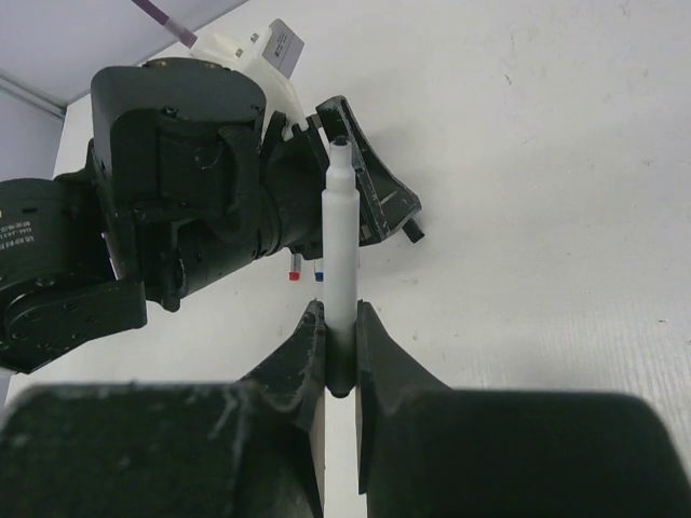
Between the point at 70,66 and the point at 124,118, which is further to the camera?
the point at 70,66

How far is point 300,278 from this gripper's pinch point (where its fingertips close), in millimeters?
297

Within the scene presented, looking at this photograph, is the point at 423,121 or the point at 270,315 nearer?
the point at 423,121

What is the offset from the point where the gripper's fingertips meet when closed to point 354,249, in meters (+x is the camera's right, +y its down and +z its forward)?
(0.003, -0.021, -0.044)

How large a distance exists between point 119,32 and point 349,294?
31.78 inches

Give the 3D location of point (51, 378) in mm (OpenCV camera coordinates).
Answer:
(-443, 174, 622)

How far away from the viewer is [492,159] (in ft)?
1.226

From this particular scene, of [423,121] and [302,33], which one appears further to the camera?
[302,33]

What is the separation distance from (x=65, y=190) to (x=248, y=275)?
0.913ft

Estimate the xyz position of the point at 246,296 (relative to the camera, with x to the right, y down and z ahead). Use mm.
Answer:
(-113, 39, 473)

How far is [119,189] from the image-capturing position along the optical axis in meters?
0.176

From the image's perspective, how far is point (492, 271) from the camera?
1.145 ft

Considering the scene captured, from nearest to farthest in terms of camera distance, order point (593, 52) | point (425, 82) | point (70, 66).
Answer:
point (593, 52) → point (425, 82) → point (70, 66)

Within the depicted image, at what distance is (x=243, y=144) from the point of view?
18.4cm

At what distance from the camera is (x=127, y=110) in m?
0.156

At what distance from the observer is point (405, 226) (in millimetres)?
388

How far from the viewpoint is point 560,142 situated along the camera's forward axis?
1.142 feet

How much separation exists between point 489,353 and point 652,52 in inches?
10.75

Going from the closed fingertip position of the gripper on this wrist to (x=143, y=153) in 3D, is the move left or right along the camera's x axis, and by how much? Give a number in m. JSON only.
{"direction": "left", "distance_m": 0.082}

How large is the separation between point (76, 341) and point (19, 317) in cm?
3.1

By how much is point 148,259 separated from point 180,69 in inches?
3.67

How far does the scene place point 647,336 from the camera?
28.7cm

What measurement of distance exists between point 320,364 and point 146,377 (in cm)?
51.0

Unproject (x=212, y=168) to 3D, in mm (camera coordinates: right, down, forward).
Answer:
(-59, -41, 184)

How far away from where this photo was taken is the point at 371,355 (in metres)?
0.094

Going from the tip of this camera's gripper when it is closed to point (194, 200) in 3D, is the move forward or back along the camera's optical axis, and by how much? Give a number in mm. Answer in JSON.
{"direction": "forward", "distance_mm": 45}

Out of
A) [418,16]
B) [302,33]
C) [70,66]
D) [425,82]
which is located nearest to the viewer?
[425,82]
